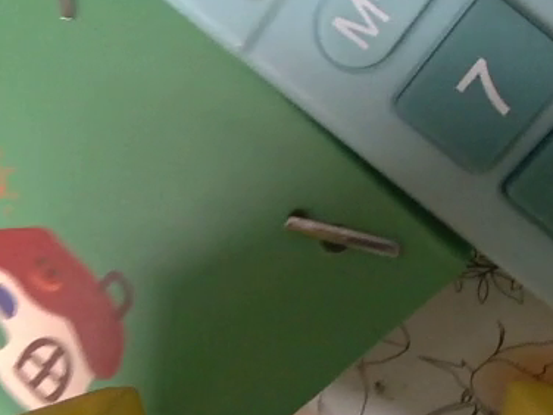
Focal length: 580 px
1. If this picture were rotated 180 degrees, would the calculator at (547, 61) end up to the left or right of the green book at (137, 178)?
left
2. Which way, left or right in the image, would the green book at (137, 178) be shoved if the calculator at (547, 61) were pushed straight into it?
left
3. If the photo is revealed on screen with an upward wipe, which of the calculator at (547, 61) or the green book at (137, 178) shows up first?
the green book
